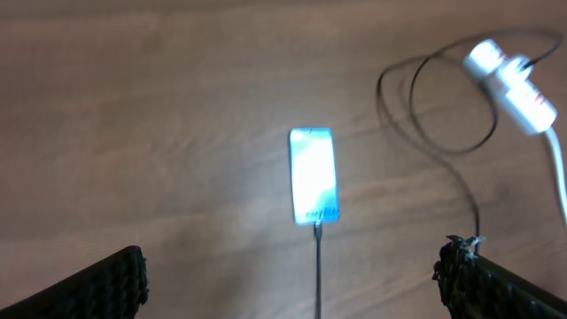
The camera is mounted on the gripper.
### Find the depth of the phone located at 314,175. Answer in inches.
Relative to the camera, the phone located at 314,175 sits at a depth of 19.1 in.

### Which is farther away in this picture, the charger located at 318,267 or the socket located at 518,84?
Of the charger located at 318,267 and the socket located at 518,84, the more distant from the viewpoint is the socket.

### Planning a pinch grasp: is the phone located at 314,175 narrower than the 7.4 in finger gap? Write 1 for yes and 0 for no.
1

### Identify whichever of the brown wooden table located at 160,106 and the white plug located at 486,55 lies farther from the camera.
Between the brown wooden table located at 160,106 and the white plug located at 486,55, the object deeper in the scene is the white plug.

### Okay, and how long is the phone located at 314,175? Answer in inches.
Along its longest axis, the phone located at 314,175 measures 6.4 in.

